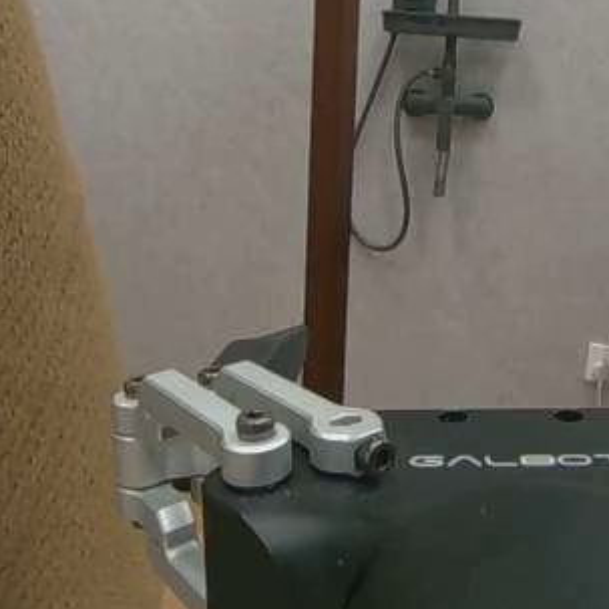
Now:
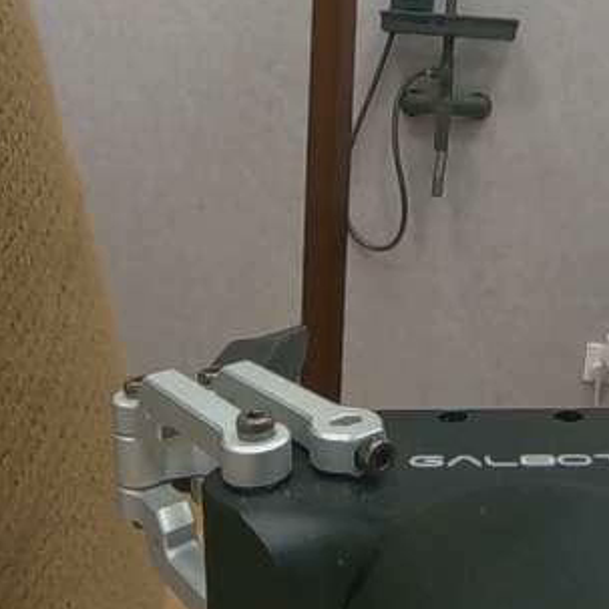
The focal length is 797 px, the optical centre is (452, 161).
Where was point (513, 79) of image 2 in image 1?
[515, 79]
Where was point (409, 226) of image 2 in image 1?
[410, 226]
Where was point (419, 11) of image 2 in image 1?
[420, 11]
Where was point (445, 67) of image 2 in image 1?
[447, 67]
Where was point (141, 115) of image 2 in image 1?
[143, 115]
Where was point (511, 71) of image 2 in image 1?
[513, 71]
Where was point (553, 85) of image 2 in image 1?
[555, 85]
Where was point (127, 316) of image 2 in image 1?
[129, 316]
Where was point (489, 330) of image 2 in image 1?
[491, 330]
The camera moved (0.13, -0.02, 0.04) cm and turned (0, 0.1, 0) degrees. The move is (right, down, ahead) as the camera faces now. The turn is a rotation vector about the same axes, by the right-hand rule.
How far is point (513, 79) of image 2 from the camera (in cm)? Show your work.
In image 1: (515, 79)
Lens distortion: small
Without the rotation = (515, 79) rotated by (0, -0.1, 0) degrees = (514, 79)
Shift in x = 514 − 513 = 1 px, too small to triangulate
Estimated depth ≈ 171.7 cm
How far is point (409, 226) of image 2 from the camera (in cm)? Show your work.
In image 1: (410, 226)
Lens distortion: small
Without the rotation = (410, 226) rotated by (0, -0.1, 0) degrees = (409, 226)
Shift in x = 409 − 409 = 0 px, too small to triangulate
Estimated depth ≈ 176.3 cm
